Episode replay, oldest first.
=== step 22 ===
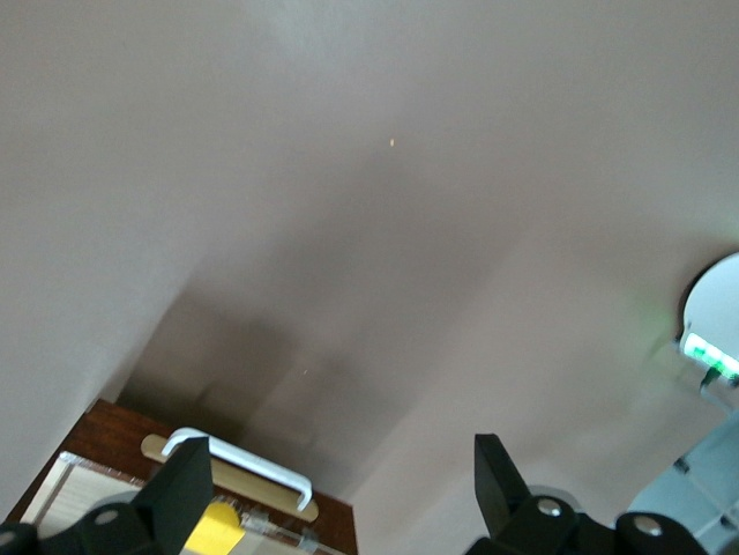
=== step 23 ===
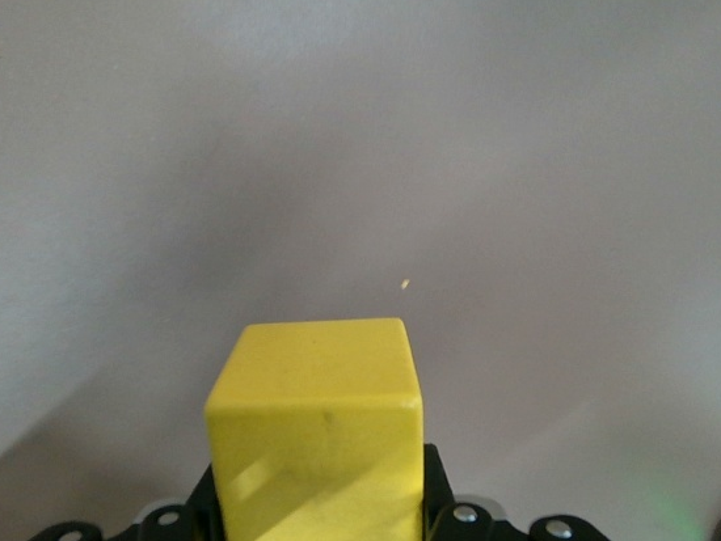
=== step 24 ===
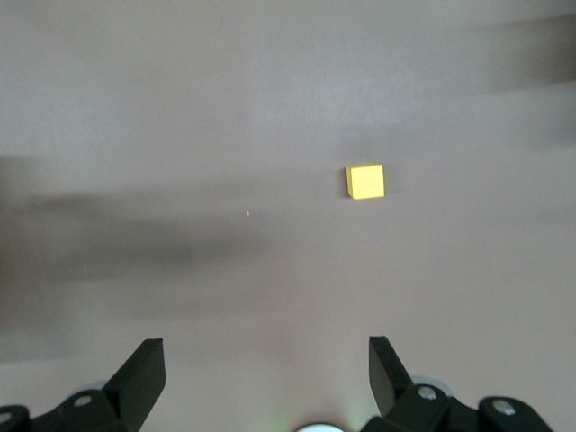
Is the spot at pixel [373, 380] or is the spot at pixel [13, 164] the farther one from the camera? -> The spot at pixel [13, 164]
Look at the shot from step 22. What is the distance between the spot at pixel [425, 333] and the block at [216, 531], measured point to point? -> About 32.9 centimetres
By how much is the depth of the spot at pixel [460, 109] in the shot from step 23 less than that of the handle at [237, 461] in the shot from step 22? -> 14.3 centimetres
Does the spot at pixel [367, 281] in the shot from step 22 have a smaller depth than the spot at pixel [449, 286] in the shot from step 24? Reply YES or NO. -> YES
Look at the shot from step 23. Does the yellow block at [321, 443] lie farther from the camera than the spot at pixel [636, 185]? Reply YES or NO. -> NO
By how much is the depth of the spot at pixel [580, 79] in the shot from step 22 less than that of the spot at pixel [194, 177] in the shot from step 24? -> 11.4 centimetres
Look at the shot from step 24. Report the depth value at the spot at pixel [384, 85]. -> About 55.9 centimetres
